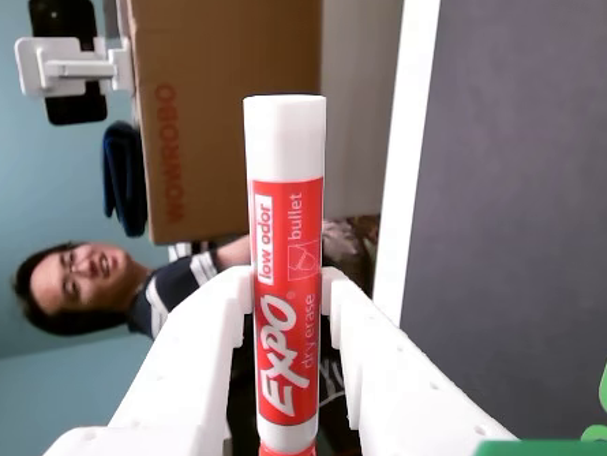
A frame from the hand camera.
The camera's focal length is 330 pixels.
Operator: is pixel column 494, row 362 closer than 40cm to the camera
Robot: yep
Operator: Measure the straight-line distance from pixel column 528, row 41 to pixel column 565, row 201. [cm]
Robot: 10cm
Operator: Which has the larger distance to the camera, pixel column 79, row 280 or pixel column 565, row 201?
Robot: pixel column 79, row 280
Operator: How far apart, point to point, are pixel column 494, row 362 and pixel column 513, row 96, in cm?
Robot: 19cm
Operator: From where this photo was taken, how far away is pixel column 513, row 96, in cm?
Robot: 21cm
